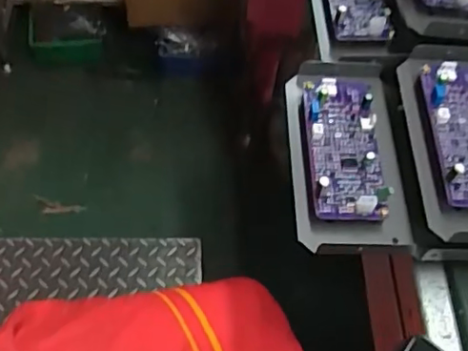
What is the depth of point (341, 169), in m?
0.388
